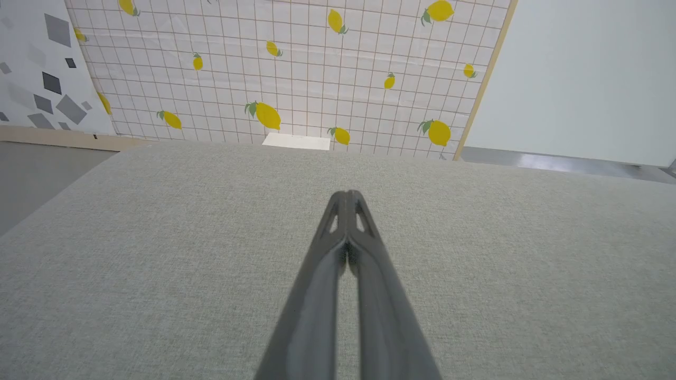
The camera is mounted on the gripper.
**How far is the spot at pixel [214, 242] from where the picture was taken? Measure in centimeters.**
around 23.5 cm

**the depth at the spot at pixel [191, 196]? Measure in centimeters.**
around 28.9 cm

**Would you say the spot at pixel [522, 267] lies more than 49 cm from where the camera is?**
no

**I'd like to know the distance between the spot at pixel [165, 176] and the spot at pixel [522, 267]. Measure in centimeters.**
around 40.6 cm

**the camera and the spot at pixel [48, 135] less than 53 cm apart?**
no

